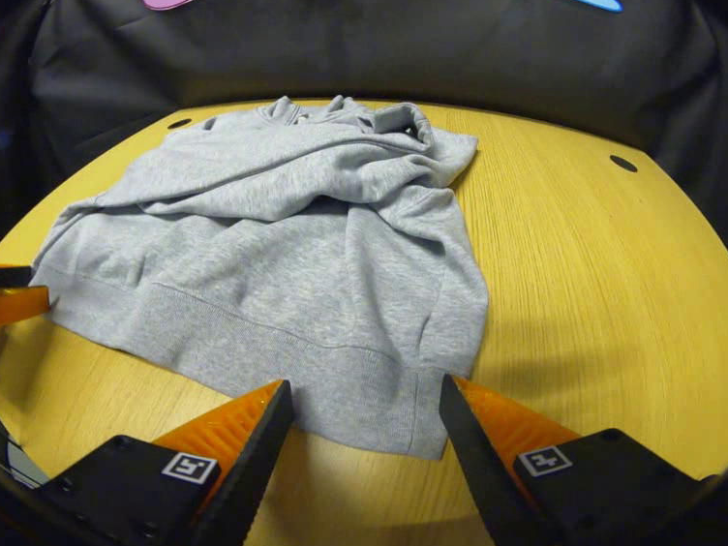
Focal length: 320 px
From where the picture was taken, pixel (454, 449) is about 108 mm away.
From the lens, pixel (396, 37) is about 391 mm away.
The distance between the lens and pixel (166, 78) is 468 mm.
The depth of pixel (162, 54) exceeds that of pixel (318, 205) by 175 mm.
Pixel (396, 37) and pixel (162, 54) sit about 505 mm from each other.
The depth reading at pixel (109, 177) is 333 mm.
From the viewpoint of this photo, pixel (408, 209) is 219 mm away.
